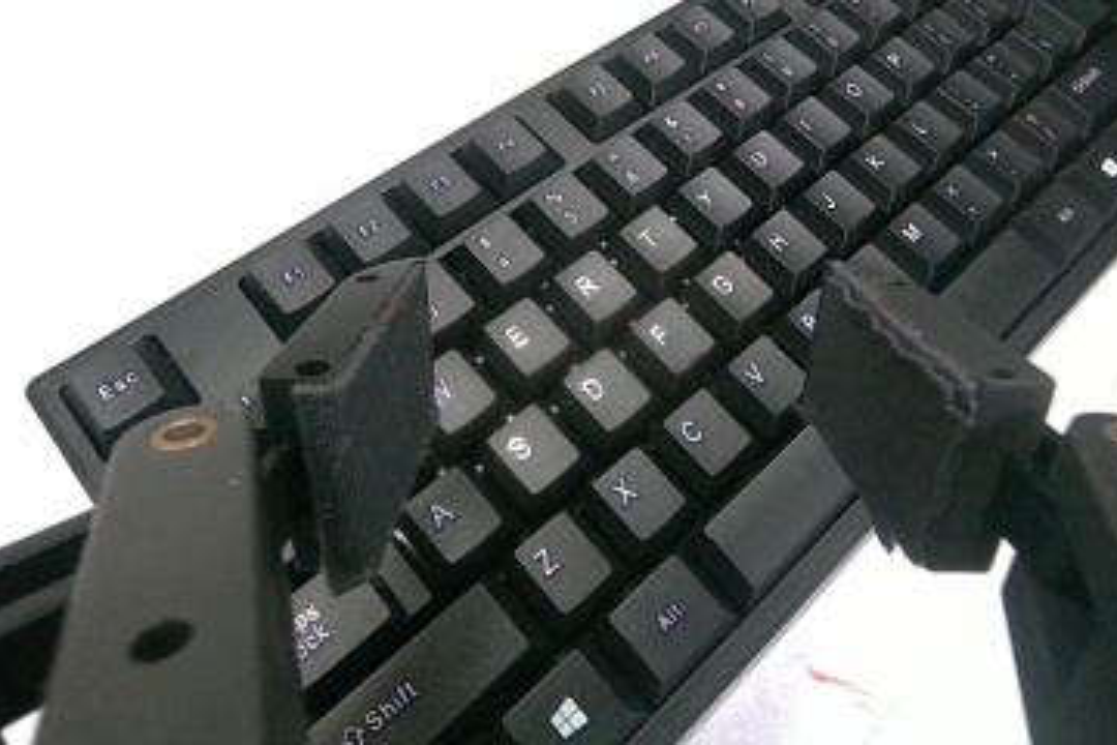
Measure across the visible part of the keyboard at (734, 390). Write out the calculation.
Actual size ≈ 13.0 cm
Edge pixels: (552, 78), (836, 563)
Apparent size = sqrt((836 - 552)^2 + (563 - 78)^2) = 562 px
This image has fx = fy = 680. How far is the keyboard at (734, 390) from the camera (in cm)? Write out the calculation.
Depth = focal length * actual size / apparent size = 680 * 13.0 / 562 = 15.7 cm
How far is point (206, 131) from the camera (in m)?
0.178
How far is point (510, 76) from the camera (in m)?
0.196
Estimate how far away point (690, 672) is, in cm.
11.8
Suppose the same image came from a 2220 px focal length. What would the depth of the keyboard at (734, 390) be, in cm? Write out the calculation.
Depth = focal length * actual size / apparent size = 2220 * 13.0 / 562 = 51.4 cm
